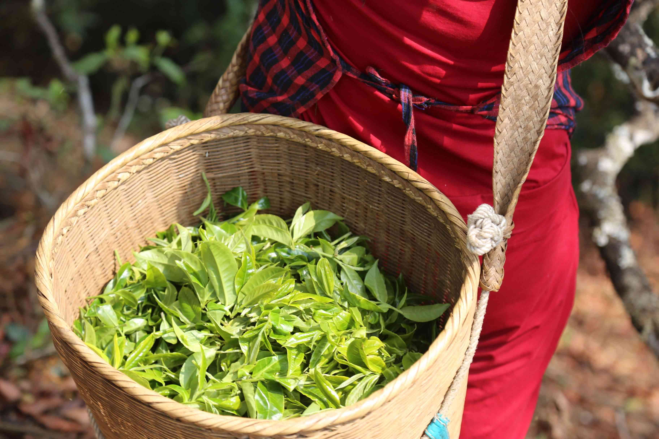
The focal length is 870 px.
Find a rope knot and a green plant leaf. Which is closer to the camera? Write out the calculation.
Rope knot: pixel (486, 230), depth ≈ 65.6 cm
Green plant leaf: pixel (220, 270), depth ≈ 74.2 cm
Depths: 65.6 < 74.2
Closer: rope knot
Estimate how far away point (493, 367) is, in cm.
80.5
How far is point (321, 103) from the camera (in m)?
0.801
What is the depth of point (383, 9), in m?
0.716
